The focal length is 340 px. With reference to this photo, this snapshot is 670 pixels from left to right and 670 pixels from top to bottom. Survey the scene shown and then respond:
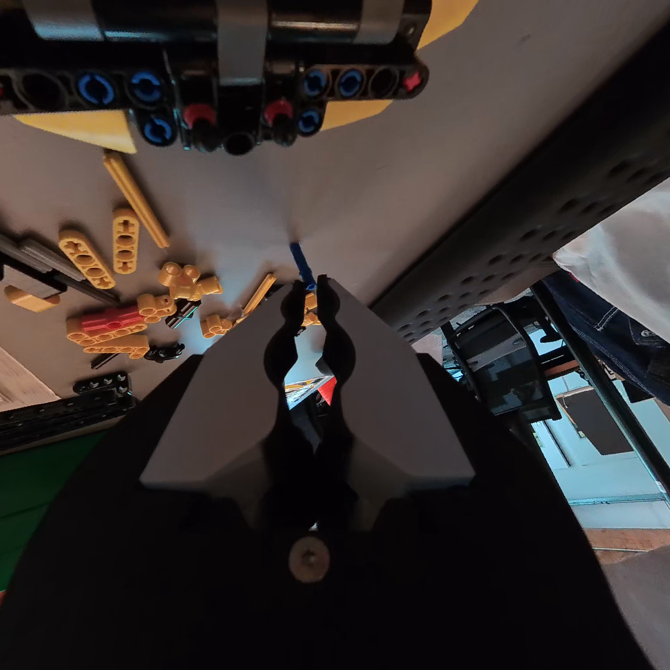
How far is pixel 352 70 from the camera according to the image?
68mm

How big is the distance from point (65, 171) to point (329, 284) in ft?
0.28

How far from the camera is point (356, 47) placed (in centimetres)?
6.8

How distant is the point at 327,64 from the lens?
6.5cm

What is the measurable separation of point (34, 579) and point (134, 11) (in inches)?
3.32

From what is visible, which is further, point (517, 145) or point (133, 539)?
point (517, 145)

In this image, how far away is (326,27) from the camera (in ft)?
0.18

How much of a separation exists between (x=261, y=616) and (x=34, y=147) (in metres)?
0.11

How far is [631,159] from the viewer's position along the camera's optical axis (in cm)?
14.9

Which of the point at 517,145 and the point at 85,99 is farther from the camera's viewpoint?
the point at 517,145

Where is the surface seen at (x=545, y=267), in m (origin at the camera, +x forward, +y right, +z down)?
(0.424, 0.253, -0.085)

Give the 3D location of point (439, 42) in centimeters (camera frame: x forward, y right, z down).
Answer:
(9.3, 2.9, -8.2)

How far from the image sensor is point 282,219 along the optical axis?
0.14m

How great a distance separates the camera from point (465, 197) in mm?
171

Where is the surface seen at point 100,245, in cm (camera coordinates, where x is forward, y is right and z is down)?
(11.5, -8.5, -3.3)

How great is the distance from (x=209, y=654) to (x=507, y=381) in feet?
7.36

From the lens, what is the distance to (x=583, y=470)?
505.7 cm

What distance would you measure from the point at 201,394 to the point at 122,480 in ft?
0.08

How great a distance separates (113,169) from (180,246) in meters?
0.04

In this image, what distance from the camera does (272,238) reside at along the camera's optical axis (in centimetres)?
14.5
